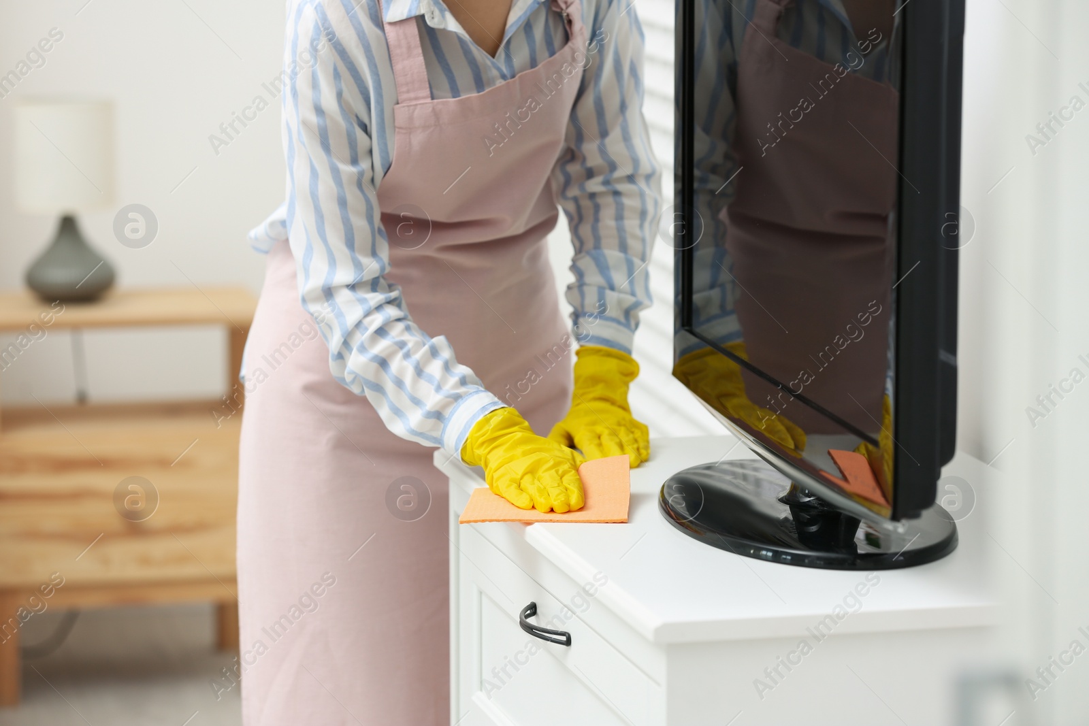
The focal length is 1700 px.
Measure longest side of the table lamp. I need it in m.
~0.43 m
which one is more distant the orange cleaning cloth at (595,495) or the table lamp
The table lamp
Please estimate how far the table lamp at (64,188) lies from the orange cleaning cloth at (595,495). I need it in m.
~2.13 m
